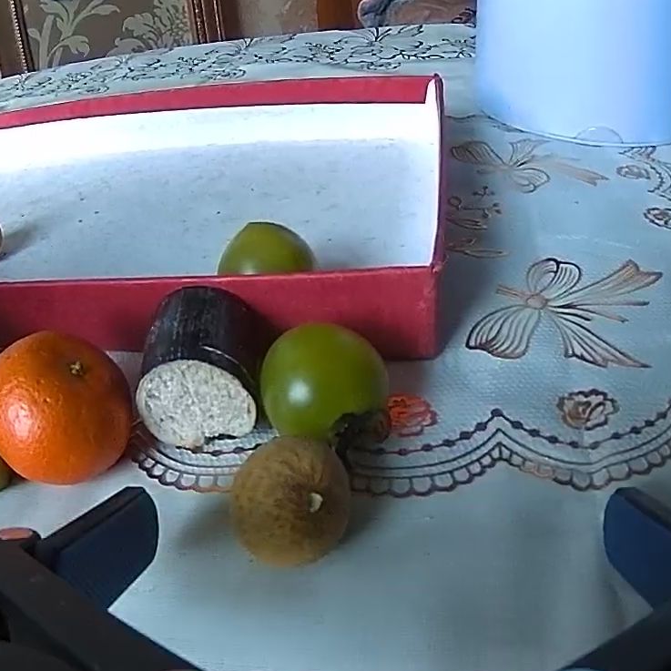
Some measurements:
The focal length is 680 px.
- Camera stays still; the white electric kettle at x=605, y=20 moves. Right or left to be horizontally centred?
A. right
B. left
- B.
- If the robot picked up the white electric kettle at x=605, y=20, would it need to carry it left or right to reach the green round fruit at x=321, y=378?
A. left
B. right
- A.
- Looking at this image, is the green round fruit at x=321, y=378 too wide for a gripper whose fingers open to 0.072 m?
A. No
B. Yes
- A.
- To land on the green round fruit at x=321, y=378, should the white electric kettle at x=605, y=20 move up or down on screen?
A. up
B. down
- B.
- In camera depth, does carrying the green round fruit at x=321, y=378 to the white electric kettle at x=605, y=20 take it farther from the lens or closer to the lens?
A. closer
B. farther
- B.
